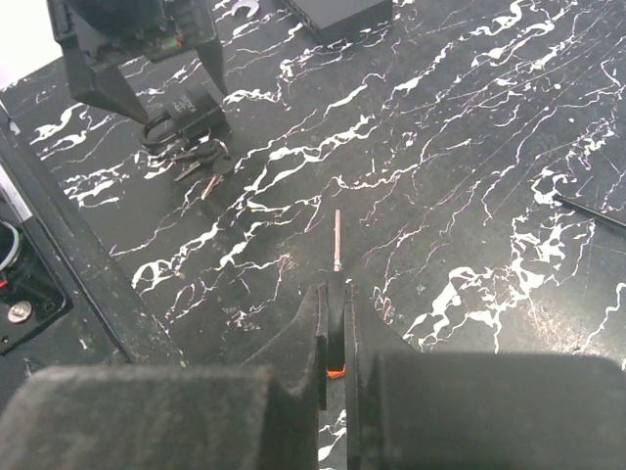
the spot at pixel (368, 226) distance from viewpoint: 38 cm
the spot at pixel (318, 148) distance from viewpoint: 43 cm
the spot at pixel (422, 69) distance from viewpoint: 47 cm
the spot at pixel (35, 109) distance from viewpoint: 53 cm
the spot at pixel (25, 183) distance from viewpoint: 47 cm
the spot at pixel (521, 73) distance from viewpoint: 44 cm
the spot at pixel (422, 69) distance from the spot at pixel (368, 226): 21 cm
